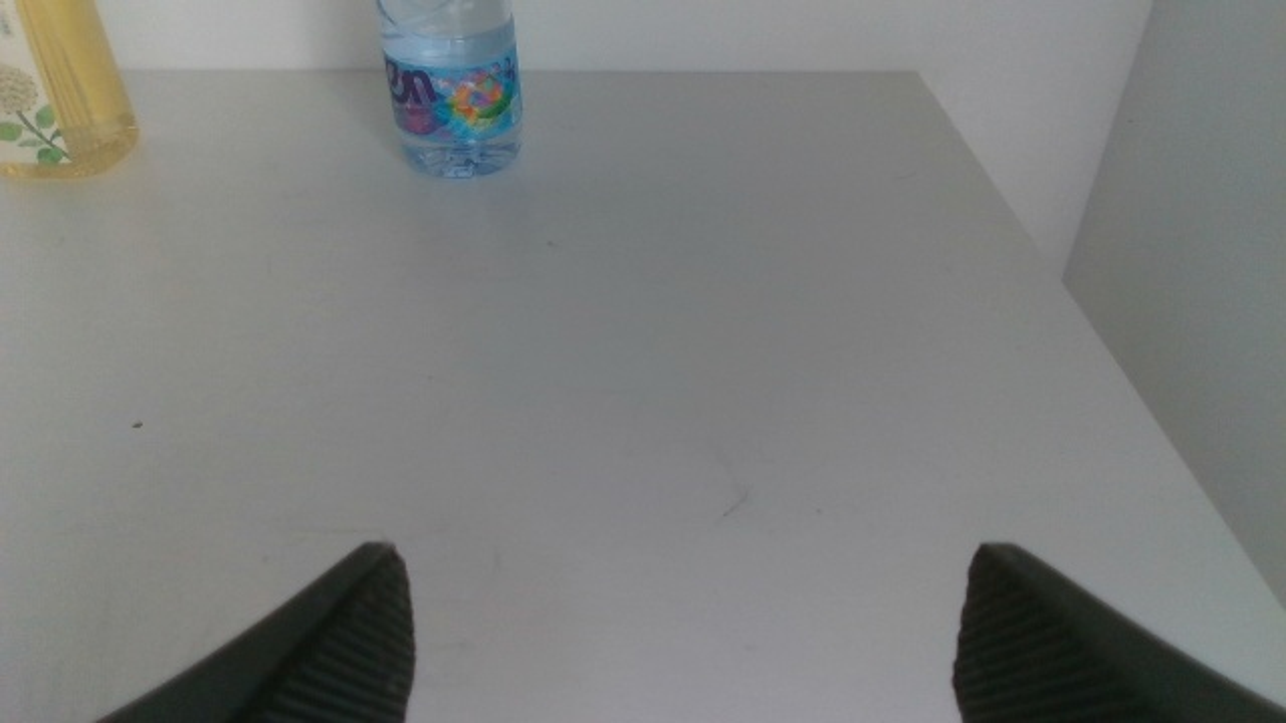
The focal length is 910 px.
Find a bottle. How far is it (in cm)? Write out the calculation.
Pixel: (449, 37)
Edges: (390, 93), (519, 78)
Size in pixels = √((519 − 390)² + (93 − 78)²) = 130 px
True size ≈ 6.6 cm
Depth = focal length × true size / size in pixels = 910 × 6.6 / 130 = 46.2 cm
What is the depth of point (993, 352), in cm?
36.9
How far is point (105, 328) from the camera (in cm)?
37.1
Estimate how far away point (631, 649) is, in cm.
25.4
